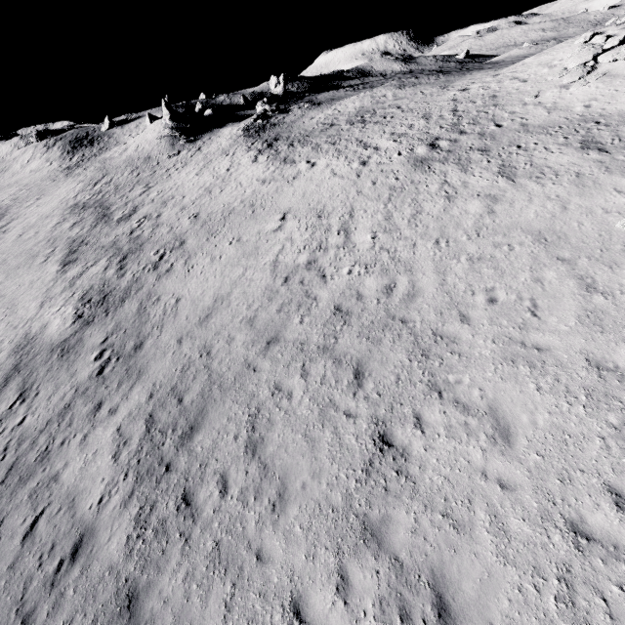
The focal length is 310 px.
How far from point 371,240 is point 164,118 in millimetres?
48818

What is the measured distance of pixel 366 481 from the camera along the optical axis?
7996mm

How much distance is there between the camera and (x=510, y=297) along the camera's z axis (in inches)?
420

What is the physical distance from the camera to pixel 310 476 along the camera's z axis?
845cm

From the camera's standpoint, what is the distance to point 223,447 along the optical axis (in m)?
9.75

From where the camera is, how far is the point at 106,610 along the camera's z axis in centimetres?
723

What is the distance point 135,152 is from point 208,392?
47424 millimetres

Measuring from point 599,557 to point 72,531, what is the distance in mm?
12596

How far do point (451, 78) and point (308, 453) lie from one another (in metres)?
42.4

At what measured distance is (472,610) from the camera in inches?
227

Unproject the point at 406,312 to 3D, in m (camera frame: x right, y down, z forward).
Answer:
(3.57, -0.02, 11.83)

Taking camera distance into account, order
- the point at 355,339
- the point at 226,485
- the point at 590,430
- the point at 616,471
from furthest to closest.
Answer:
1. the point at 355,339
2. the point at 226,485
3. the point at 590,430
4. the point at 616,471

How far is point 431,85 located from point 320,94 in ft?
161

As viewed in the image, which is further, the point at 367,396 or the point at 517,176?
the point at 517,176

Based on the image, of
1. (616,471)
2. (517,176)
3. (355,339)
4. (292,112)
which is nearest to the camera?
(616,471)

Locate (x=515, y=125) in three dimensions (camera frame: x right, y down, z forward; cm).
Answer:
(1217, -1123, 1877)

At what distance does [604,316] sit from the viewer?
9.05 m

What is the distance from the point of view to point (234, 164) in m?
31.2

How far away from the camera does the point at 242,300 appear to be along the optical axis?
15172 millimetres

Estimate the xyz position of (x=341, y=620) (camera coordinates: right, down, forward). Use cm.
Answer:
(57, 608, 616)

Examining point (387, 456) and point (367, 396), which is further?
point (367, 396)

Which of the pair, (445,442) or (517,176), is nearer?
(445,442)

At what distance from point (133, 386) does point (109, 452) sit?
2800 millimetres
